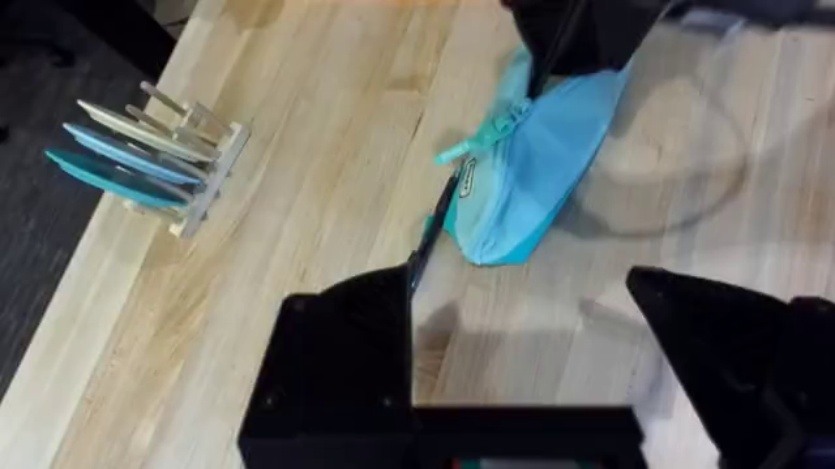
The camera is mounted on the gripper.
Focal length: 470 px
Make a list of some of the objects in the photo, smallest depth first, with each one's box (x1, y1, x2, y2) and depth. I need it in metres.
1. light blue plate: [46, 149, 187, 208], 0.381 m
2. light blue plate: [64, 124, 201, 184], 0.382 m
3. cream plate: [78, 100, 213, 162], 0.383 m

